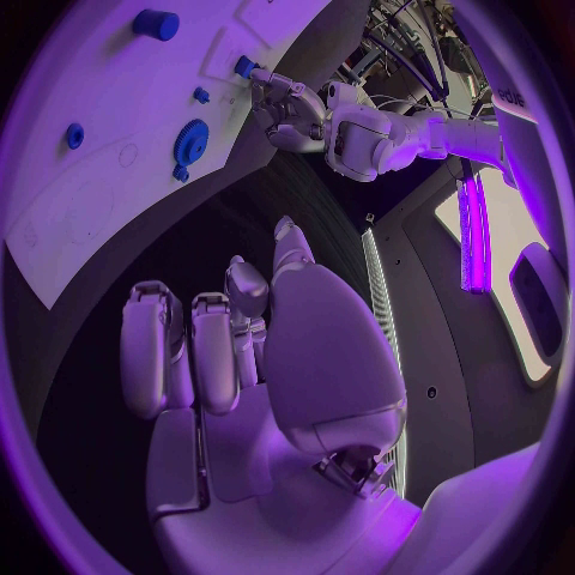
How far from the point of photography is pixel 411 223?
6.516 feet

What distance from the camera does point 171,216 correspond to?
0.29 meters

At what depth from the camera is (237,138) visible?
30.8cm

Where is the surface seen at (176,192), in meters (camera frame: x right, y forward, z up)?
(-0.207, 0.254, 0.149)

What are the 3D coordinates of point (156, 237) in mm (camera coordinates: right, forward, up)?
(-265, 272, 84)

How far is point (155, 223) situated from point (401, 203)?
339.3 centimetres

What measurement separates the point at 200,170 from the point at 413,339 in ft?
6.39

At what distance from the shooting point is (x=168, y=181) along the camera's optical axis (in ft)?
0.64

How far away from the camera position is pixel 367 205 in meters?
2.57

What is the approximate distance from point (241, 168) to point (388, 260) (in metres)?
2.35

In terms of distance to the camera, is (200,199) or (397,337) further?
(397,337)

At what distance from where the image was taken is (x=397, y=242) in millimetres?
2102

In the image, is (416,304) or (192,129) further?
(416,304)

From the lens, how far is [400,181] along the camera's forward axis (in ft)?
7.23

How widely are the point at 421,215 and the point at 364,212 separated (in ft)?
3.34

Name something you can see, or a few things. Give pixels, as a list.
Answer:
- black table [324,203]
- task board [109,157]

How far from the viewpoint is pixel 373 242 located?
2.54 m

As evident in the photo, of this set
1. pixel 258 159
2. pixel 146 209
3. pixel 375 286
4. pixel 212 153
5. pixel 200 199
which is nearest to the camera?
pixel 146 209
